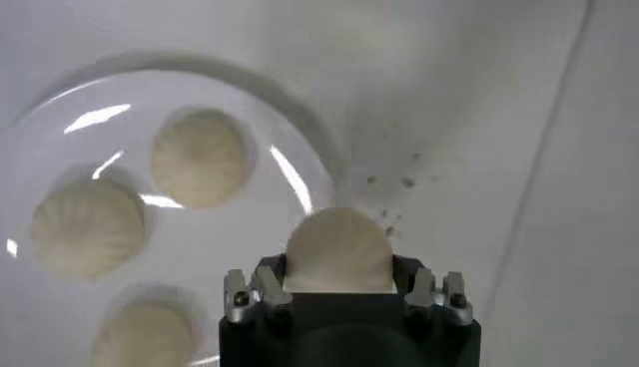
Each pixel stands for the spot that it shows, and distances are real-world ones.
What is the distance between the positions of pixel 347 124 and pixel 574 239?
330mm

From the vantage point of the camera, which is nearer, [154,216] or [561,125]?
[154,216]

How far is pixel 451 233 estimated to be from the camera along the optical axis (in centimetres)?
38.4

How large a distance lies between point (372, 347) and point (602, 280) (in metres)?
0.466

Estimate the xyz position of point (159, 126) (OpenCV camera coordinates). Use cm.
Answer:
(-14.7, -5.5, 29.6)

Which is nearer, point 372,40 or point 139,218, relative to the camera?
point 139,218

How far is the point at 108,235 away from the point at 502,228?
41.7 centimetres

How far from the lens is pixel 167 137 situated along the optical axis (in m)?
0.295

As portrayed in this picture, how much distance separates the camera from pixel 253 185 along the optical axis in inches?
12.69

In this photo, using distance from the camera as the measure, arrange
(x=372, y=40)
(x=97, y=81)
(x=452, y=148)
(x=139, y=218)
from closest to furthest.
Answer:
1. (x=97, y=81)
2. (x=139, y=218)
3. (x=372, y=40)
4. (x=452, y=148)

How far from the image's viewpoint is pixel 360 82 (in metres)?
0.345

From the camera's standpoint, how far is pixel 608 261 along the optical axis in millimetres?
432

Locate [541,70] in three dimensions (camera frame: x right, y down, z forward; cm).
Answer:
(25.9, -13.9, 38.9)

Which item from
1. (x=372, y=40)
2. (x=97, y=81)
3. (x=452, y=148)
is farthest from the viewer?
(x=452, y=148)

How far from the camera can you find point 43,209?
0.868 ft

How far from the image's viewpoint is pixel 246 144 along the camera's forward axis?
0.312 metres

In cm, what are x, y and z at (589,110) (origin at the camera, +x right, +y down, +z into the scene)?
(32.5, -9.4, 40.0)

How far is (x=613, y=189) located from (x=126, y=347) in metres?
0.576

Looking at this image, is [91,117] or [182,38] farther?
[182,38]

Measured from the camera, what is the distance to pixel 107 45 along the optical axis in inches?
11.56

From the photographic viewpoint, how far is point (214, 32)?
31.1 centimetres

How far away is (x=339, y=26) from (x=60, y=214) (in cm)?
30.3

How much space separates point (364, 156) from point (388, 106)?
5.9cm
